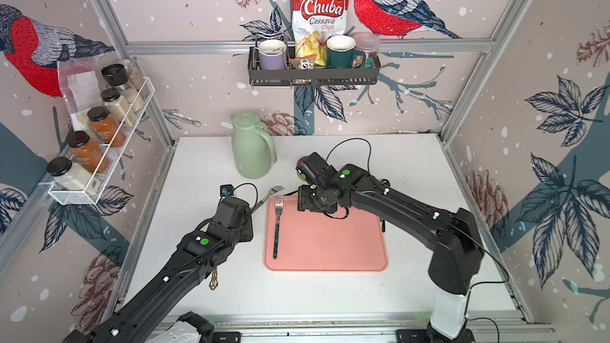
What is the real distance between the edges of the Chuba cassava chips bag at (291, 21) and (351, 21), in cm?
18.4
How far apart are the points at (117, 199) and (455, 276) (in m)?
0.950
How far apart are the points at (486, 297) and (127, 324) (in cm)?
90.6
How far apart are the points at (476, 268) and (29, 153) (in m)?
0.920
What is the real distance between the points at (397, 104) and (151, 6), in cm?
94.3
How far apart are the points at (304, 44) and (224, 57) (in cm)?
32.1
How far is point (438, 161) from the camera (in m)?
1.176
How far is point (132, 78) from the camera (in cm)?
85.8
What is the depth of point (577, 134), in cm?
69.7
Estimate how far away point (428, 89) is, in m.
1.131
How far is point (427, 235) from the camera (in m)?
0.495
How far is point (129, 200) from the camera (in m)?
0.992
